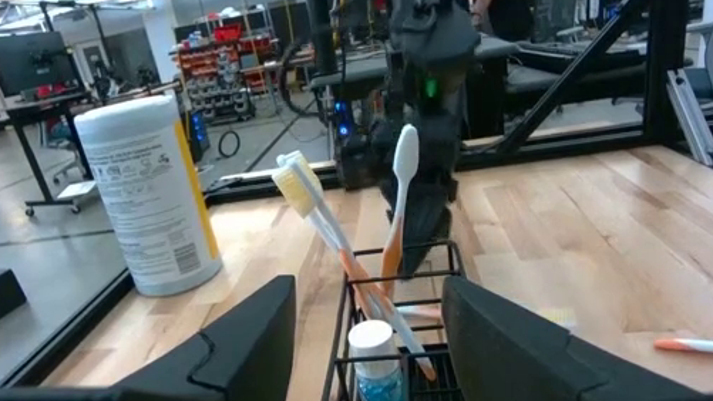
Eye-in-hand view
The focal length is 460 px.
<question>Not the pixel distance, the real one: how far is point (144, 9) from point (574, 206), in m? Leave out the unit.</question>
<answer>4.608</answer>
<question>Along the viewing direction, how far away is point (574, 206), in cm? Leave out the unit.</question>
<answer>54.3</answer>
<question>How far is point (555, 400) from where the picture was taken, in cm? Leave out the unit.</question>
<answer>6.4</answer>
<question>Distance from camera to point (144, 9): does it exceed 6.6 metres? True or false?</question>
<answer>false</answer>
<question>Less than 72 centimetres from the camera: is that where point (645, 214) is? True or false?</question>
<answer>true</answer>
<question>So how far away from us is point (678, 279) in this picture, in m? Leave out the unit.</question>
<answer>0.399</answer>
